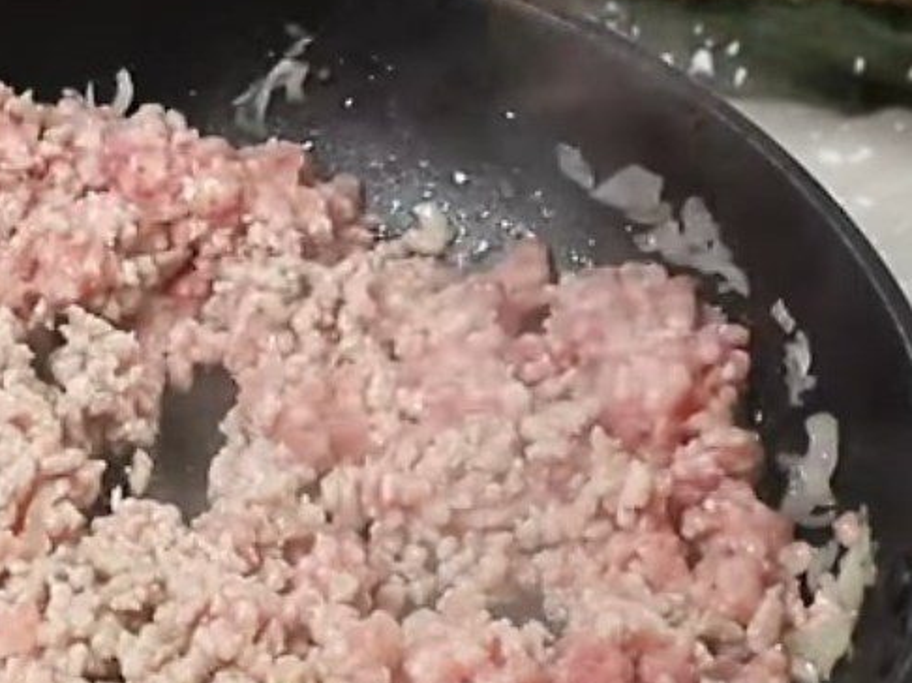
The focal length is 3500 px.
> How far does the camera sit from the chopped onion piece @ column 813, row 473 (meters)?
about 0.634 m
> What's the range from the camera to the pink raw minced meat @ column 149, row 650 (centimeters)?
about 60.5 cm
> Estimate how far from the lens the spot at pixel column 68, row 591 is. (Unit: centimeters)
about 61.5 cm
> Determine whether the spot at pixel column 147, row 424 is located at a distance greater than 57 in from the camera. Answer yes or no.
no
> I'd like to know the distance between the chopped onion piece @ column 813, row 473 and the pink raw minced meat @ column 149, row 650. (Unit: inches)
about 5.0 in
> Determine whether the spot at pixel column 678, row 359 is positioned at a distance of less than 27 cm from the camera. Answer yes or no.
no
